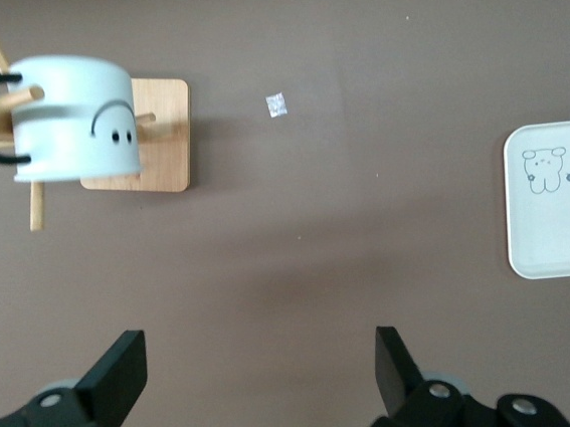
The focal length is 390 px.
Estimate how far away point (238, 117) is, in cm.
55.6
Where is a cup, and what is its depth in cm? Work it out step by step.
Position in the image: (75, 133)
Edge pixels: (42, 57), (54, 179)
Size in the image = √((54 - 42)² + (179 - 57)²) = 123 px
Real size ≈ 8.6 cm
Distance = focal length · real size / size in the image = 390 · 8.6 / 123 = 27.3 cm
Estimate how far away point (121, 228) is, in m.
0.581
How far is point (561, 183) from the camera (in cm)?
54.5
